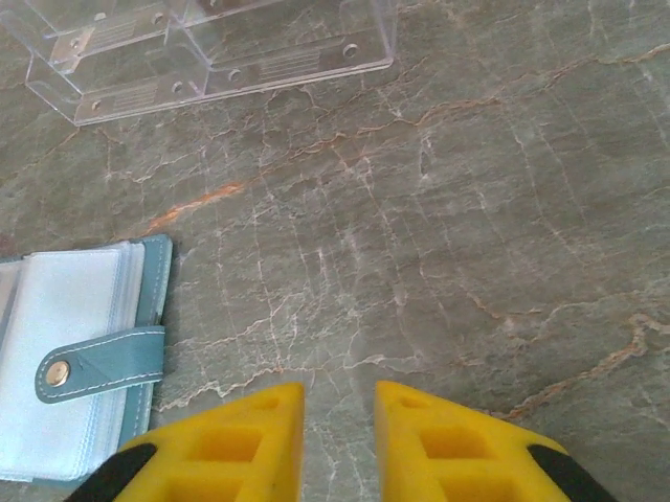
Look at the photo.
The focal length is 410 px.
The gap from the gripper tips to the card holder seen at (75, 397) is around 12.1 centimeters.
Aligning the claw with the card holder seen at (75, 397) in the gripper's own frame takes 10.1 centimeters left and 4.7 centimeters down.
